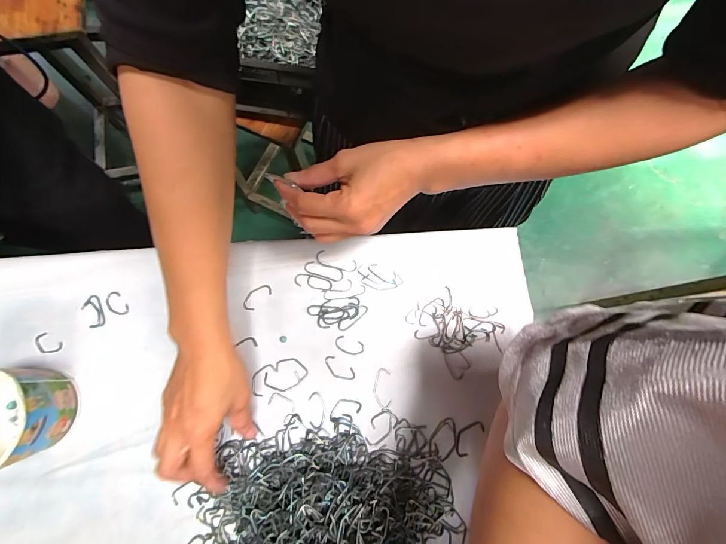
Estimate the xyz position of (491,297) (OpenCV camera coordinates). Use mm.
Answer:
(147, 29, 394)

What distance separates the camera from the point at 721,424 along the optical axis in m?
0.095

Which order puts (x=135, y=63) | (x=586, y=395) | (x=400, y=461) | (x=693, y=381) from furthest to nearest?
1. (x=400, y=461)
2. (x=135, y=63)
3. (x=586, y=395)
4. (x=693, y=381)

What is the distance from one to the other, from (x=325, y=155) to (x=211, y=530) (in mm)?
427

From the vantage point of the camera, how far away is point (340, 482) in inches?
12.47

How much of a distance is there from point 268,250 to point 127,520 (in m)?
0.304

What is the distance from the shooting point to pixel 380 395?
1.209ft

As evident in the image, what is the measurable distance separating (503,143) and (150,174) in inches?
10.54

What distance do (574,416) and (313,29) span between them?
0.661 meters

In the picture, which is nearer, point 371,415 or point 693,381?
point 693,381

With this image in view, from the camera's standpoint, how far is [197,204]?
273mm

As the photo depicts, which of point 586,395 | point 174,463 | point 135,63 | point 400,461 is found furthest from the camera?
point 400,461

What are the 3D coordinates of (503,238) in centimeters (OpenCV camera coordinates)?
(16.6, -3.9, 40.8)

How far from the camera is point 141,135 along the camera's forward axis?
250mm

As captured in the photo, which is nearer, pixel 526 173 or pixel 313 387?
pixel 526 173

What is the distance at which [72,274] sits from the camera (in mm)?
388

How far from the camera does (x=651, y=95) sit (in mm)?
226

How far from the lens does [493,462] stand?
187 mm

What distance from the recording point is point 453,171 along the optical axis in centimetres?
27.8

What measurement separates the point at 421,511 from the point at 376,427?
0.292 feet

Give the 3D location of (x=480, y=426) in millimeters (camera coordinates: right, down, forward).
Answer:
(123, 162, 360)

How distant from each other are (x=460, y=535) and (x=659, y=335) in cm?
32.9

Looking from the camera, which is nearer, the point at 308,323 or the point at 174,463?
the point at 174,463
